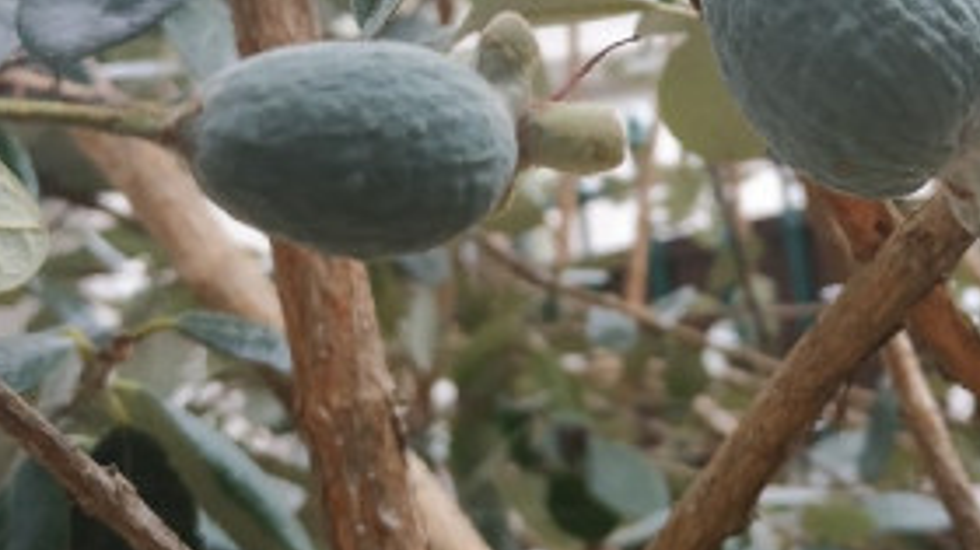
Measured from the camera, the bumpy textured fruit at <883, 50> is 336 millimeters away.
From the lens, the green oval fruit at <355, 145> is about 349 millimeters away.
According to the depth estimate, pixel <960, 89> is 340 millimeters from the camera.
